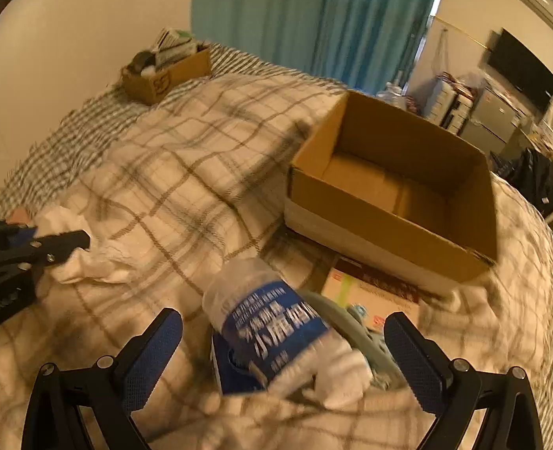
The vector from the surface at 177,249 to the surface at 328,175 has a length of 234 mm.
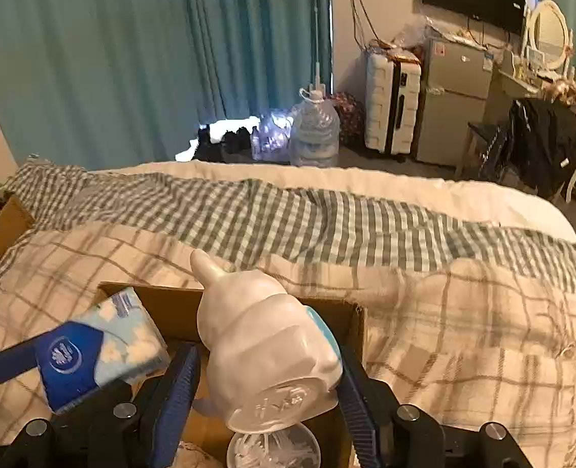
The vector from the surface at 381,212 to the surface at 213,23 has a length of 2064 mm.
